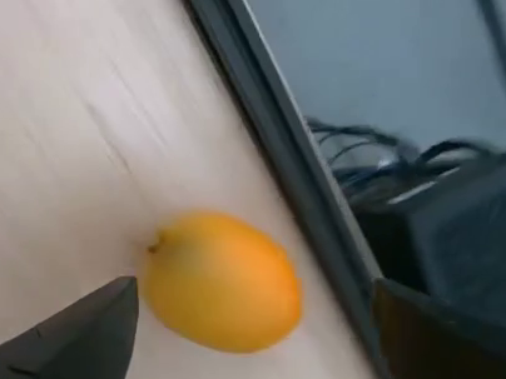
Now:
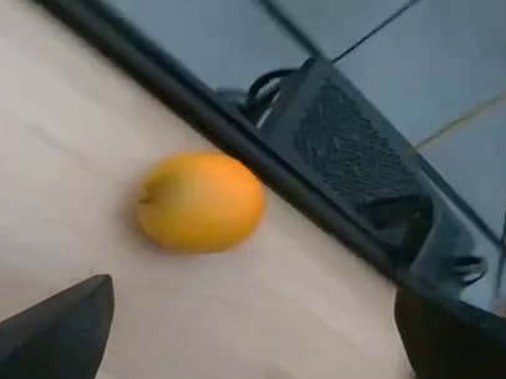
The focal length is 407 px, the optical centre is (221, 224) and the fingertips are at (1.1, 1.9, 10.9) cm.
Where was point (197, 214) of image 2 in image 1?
[210, 292]
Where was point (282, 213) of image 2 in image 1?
[328, 332]
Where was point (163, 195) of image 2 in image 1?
[174, 252]
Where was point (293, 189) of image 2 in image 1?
[357, 317]
